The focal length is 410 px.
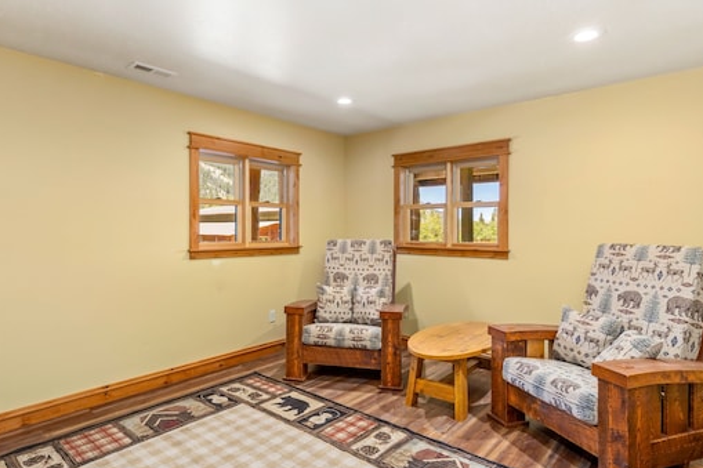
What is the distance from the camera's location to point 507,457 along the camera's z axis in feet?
7.78

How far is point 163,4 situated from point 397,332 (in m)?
2.70

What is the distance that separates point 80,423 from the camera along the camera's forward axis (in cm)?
276

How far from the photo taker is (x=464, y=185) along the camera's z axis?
169 inches

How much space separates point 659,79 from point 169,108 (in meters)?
3.87

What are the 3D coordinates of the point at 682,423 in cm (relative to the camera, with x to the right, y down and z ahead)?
(169, 97, 214)

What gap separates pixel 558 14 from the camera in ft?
7.21

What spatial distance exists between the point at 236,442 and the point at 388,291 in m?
1.90

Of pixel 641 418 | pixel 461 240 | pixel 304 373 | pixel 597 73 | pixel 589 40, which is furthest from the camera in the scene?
pixel 461 240

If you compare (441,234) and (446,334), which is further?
(441,234)

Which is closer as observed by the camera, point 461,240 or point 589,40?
point 589,40

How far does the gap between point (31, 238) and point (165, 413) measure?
4.91ft

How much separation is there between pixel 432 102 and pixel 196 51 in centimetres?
210

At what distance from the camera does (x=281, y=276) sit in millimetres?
4443

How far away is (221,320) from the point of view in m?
3.90

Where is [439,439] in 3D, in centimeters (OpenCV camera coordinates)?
(54, 126, 256)

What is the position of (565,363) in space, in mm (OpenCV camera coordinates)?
(1354, 820, 2636)

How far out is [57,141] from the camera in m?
2.85

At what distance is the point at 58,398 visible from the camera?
9.46 ft

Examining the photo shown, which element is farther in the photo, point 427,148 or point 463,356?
point 427,148

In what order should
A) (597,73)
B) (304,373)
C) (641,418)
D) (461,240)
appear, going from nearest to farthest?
(641,418) < (597,73) < (304,373) < (461,240)

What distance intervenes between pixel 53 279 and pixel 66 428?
988 mm

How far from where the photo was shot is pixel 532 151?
372cm
